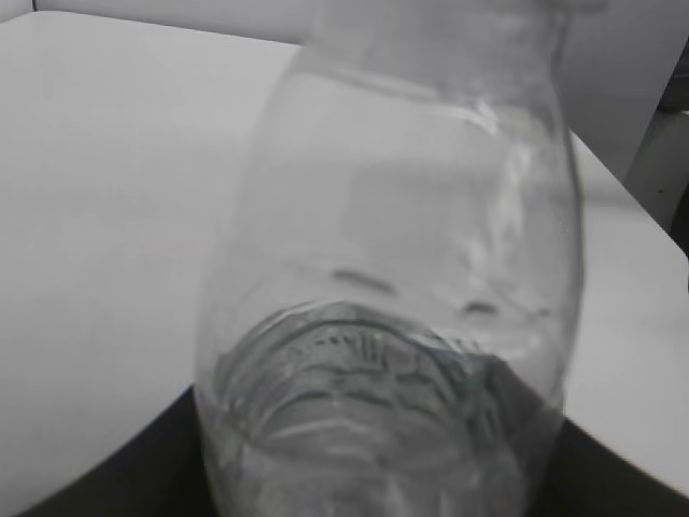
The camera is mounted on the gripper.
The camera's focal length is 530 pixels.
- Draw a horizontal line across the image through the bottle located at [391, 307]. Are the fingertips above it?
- no
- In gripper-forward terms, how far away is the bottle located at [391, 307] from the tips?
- 12 cm
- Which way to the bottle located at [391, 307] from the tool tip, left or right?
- right
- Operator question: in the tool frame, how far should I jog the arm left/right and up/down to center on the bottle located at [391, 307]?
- 2 cm to the right; 4 cm down
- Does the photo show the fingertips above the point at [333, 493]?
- yes
